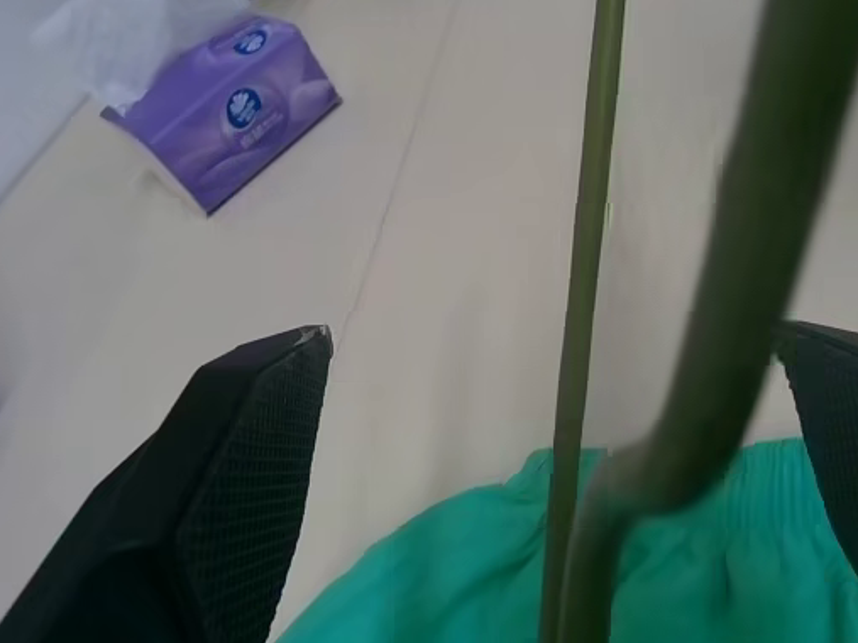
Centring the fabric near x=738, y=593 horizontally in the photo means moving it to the left.
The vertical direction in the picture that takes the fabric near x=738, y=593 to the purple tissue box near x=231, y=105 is up.
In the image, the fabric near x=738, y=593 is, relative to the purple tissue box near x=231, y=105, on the right.
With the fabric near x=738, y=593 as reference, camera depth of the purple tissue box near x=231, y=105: farther.
